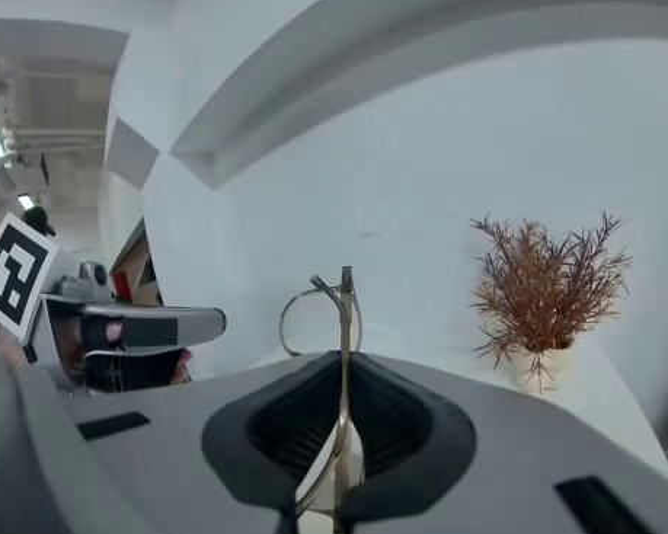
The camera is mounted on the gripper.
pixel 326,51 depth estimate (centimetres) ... 35.9
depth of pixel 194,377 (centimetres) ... 89.0
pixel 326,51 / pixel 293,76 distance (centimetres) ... 10.9
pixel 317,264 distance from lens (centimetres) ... 56.5
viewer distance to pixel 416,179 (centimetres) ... 38.0
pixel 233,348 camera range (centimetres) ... 75.7
